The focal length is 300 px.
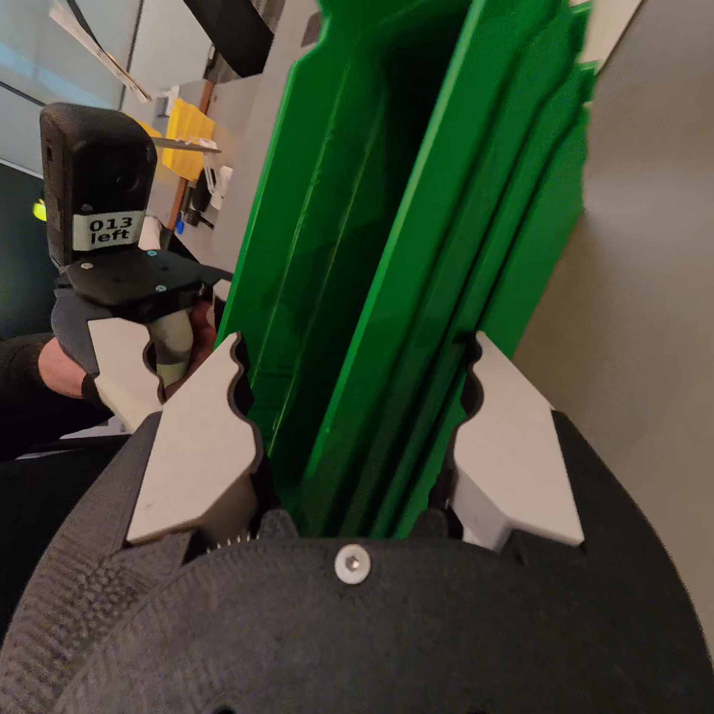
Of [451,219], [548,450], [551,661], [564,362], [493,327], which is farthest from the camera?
[564,362]

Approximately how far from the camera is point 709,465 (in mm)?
158

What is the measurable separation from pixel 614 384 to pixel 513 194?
0.474ft

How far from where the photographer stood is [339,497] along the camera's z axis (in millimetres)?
128

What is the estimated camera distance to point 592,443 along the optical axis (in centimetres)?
19.2

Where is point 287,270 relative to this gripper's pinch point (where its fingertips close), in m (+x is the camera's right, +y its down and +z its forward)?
(-0.039, -0.033, 0.013)

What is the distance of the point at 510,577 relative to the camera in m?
0.048

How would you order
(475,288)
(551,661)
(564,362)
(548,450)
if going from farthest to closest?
1. (564,362)
2. (475,288)
3. (548,450)
4. (551,661)

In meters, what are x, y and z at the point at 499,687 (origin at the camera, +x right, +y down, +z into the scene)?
(0.018, 0.042, 0.038)

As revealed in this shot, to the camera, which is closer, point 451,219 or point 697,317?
point 451,219

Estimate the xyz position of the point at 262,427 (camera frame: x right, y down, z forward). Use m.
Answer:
(-0.058, 0.043, 0.183)

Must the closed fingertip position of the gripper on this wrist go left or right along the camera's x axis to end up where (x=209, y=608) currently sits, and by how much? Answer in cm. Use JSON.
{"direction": "left", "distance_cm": 2.2}

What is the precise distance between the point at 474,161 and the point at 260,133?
26.25 inches

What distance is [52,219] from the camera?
17.0 centimetres

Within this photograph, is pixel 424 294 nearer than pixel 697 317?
Yes

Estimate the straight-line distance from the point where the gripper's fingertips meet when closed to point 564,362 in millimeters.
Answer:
155

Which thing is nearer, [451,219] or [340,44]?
[451,219]

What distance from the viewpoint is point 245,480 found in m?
0.067

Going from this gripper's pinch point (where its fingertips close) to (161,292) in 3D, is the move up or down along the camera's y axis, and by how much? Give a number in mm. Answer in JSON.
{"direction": "up", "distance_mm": 26}

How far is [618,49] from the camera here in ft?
0.682

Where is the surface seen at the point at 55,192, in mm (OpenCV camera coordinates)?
(-156, -85, 156)

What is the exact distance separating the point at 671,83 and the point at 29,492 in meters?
0.575

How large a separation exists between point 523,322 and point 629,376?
0.226 feet

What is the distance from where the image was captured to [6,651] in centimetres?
4.3

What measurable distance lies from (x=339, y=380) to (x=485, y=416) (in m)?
0.048

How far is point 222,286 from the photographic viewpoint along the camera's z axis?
0.730 ft

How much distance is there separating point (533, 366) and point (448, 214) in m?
0.162
